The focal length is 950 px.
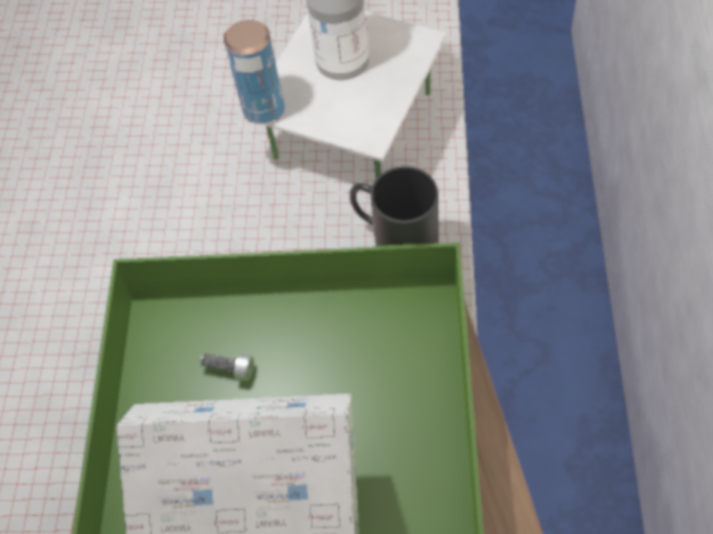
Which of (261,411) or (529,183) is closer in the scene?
(261,411)

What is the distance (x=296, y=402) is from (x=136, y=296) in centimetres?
31.2

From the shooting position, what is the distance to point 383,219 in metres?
1.081

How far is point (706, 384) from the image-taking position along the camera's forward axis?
1365 mm

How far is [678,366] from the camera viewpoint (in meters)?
1.518

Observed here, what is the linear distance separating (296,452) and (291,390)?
17.4cm

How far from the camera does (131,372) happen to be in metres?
1.129

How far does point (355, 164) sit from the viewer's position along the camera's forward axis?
4.135ft

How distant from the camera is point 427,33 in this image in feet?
4.030

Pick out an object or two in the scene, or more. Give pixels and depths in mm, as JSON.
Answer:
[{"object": "mug", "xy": [401, 203], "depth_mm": 1172}, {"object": "can", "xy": [255, 72], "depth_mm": 1082}, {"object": "bolt", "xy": [231, 365], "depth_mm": 1101}, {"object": "box", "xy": [240, 487], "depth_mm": 943}]

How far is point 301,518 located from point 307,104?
0.502 meters

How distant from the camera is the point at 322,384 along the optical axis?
110.3 centimetres

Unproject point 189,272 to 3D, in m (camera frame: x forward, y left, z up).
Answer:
(1.145, 0.196, -0.006)

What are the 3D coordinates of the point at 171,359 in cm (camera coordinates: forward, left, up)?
(113.4, 21.3, -10.6)

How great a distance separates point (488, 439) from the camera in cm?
105.8

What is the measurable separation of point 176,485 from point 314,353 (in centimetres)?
24.3
